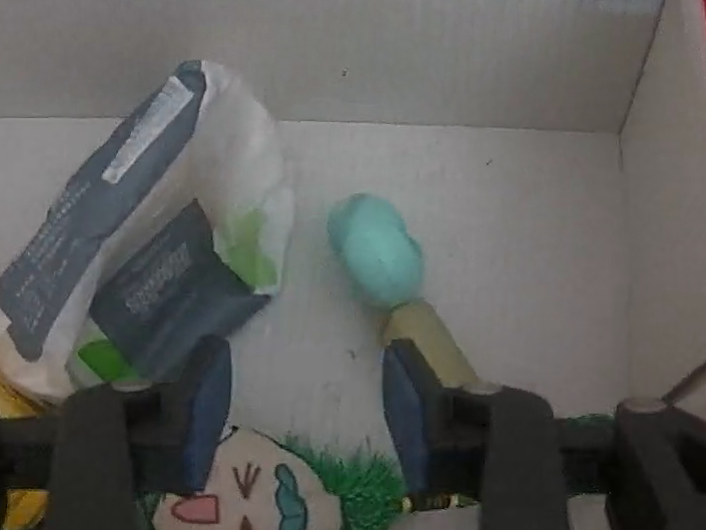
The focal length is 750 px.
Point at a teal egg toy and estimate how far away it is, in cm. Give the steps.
Position in the image: (374, 246)
Endpoints: (347, 197), (408, 302)
Apparent size = sqrt((408 - 347)**2 + (302 - 197)**2) = 121 px
Real size ~ 3.5 cm
Depth = focal length * real size / apparent size = 750 * 3.5 / 121 = 21.7 cm
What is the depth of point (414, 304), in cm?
20.5
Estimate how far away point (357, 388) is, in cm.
21.4
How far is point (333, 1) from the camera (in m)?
0.208
